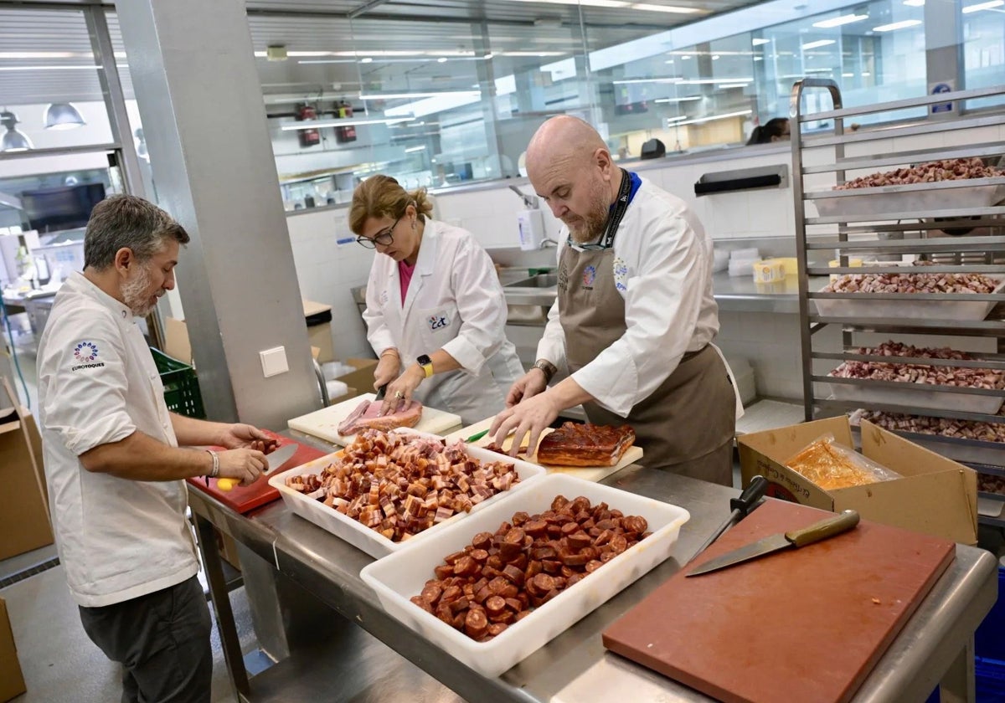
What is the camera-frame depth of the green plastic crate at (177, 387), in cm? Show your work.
Edge pixels: (151, 346), (204, 417)
Actual span across the line of sight ~ 38.5 cm
Span in pixels = sqrt((204 - 151)**2 + (417 - 346)**2) = 89 px
Focal length ~ 740 px
Depth = focal length * actual span / span in pixels = 740 * 38.5 / 89 = 320.1 cm
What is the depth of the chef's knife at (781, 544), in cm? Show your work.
Edge pixels: (686, 575), (860, 517)
Actual span across the line of sight ~ 34.1 cm
Span in pixels = sqrt((860 - 686)**2 + (575 - 517)**2) = 183 px
Depth = focal length * actual span / span in pixels = 740 * 34.1 / 183 = 137.9 cm
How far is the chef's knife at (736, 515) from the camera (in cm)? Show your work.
Edge pixels: (692, 556), (768, 483)
Actual span across the line of sight ~ 23.0 cm
Span in pixels = sqrt((768 - 692)**2 + (556 - 483)**2) = 105 px
Depth = focal length * actual span / span in pixels = 740 * 23.0 / 105 = 162.1 cm
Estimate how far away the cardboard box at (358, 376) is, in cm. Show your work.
Edge pixels: (338, 379), (374, 379)
Actual span across the line of sight ~ 25.6 cm
Span in pixels = 374 - 338 = 36 px
Depth = focal length * actual span / span in pixels = 740 * 25.6 / 36 = 526.2 cm
